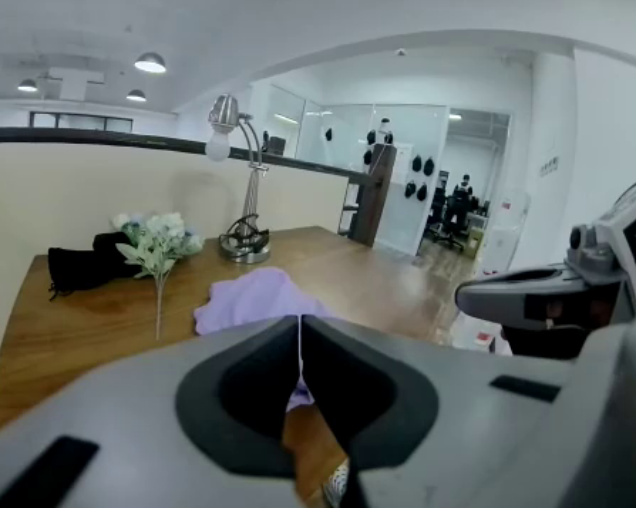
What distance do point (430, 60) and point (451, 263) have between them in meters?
3.25

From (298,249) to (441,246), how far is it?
438.3 cm

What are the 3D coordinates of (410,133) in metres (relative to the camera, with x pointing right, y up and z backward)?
(1.530, 1.868, -2.971)

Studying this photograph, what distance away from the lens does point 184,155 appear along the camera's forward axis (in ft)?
1.49

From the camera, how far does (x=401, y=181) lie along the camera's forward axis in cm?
324.1

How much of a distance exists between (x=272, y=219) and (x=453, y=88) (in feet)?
11.39

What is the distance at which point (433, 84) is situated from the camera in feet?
8.01

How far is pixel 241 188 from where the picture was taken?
0.63m

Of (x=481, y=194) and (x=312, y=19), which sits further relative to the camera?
(x=481, y=194)

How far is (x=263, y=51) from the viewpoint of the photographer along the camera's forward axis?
1903 millimetres

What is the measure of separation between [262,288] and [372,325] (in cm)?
22.5

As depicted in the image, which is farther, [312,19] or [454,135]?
[454,135]

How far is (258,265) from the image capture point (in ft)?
1.79

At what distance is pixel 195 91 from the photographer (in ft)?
9.75

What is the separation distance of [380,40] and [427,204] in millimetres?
2424

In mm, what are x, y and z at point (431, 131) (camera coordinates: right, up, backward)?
(1800, 1792, -2776)

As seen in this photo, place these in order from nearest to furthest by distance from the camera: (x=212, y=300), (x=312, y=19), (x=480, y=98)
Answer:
(x=212, y=300), (x=312, y=19), (x=480, y=98)

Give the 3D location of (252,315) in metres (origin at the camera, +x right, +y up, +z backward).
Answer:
(-0.098, -0.096, -0.321)

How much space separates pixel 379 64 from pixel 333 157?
6.200ft

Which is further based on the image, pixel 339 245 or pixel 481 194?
pixel 481 194

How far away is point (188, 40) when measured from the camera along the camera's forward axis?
2139 mm

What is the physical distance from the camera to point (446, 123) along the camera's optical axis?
103.24 inches

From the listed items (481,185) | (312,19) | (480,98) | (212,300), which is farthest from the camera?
(481,185)
